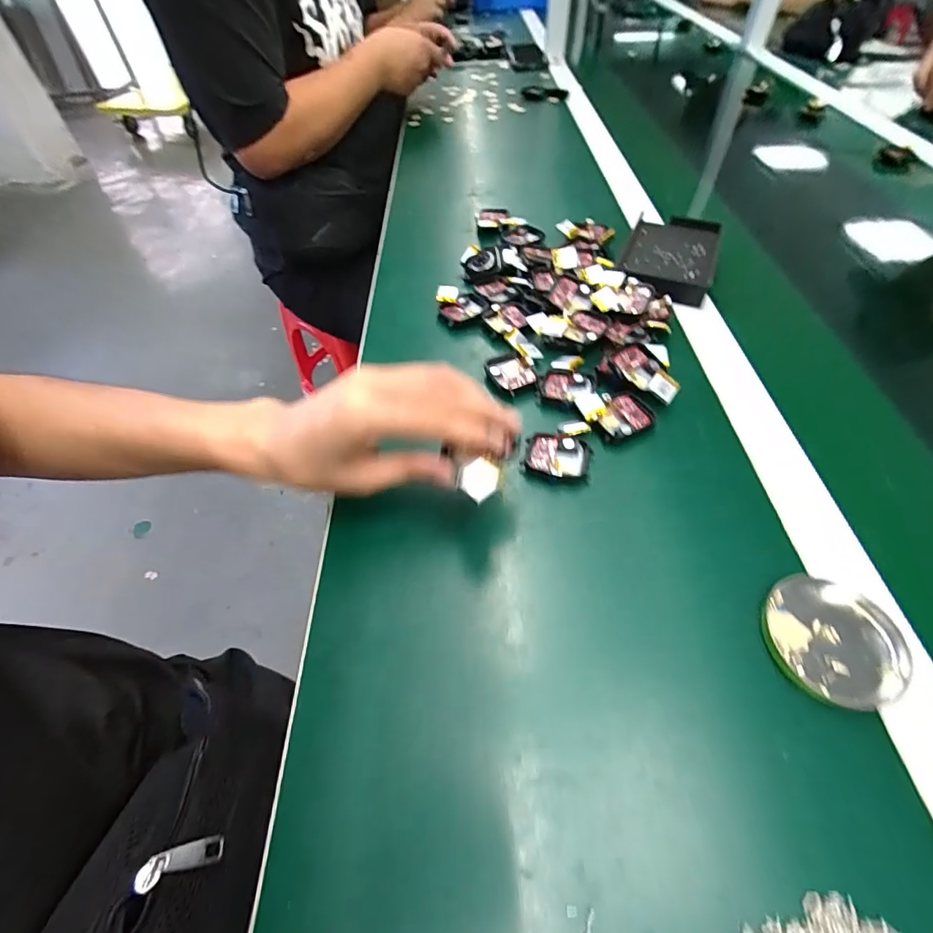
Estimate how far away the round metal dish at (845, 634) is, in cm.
24.8
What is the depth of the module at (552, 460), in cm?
33.0
